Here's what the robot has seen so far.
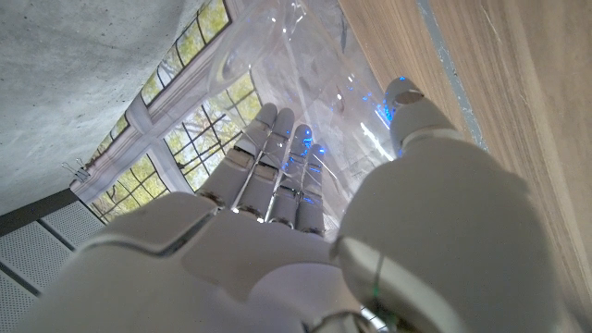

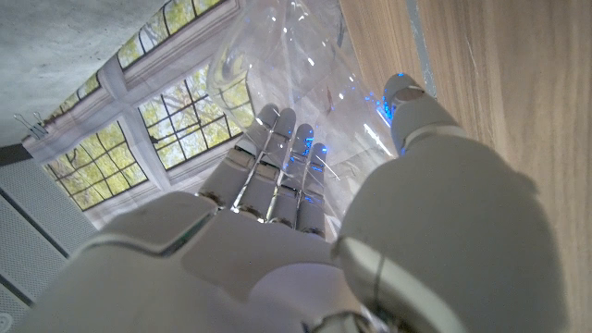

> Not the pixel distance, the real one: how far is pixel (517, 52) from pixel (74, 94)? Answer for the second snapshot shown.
33.7 inches
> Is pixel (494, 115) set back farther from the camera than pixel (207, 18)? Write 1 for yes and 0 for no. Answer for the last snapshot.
0
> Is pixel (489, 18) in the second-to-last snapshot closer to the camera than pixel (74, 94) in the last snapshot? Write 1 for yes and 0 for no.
1
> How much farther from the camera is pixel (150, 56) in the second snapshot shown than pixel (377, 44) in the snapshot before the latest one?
4.8 inches
